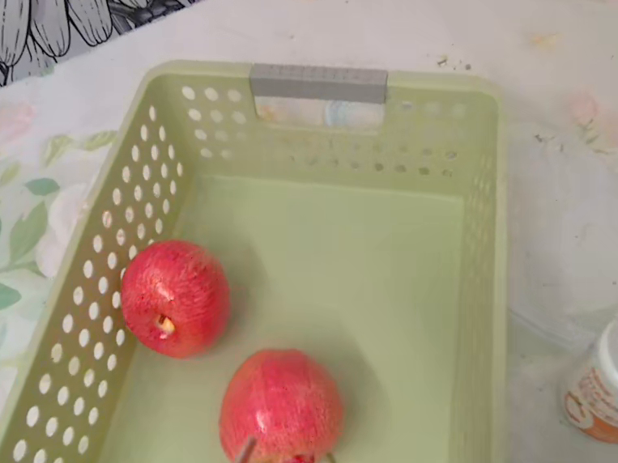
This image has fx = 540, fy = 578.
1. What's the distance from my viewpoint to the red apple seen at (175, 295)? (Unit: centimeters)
About 28.7cm
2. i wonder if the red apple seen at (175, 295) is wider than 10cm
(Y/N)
N
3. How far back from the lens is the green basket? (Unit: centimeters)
About 36.5cm
